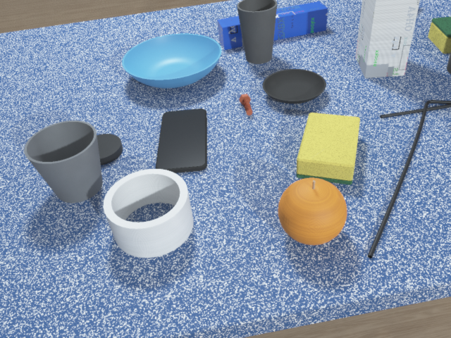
Quick one: how much further out is the cup @ (257,29) than the sponge @ (328,148) (centimeters)? Tell me briefly. Roughly 19.8 centimeters.
Report the depth value at the bolt @ (246,103). (Unit: centimeters) Tell me briefly. The depth is 66.9 centimeters.
Range to point (150,67) (centimeters)? Tell me briefly. It's 79.6 centimeters away.
How far apart, point to point, are the bolt @ (246,103) and the cup @ (257,29) (centimeters)? Tell me briefly. The distance is about 15.6 centimeters.
Depth of point (369,32) from the viewer (centimeters)? Tell me briefly. Approximately 67.8 centimeters.
Find the distance between point (111,165) and the camera. (Unit: centimeters) Tell me briefly. Roughly 60.1 centimeters from the viewpoint.
Please compute the straight-line distance between point (212,54) and the sponge @ (328,148). (Unit: centimeters) Tell me briefly. 33.6 centimeters
What's the distance to point (316,139) from the camera position (centimeters)? Tell me briefly. That's 55.7 centimeters.
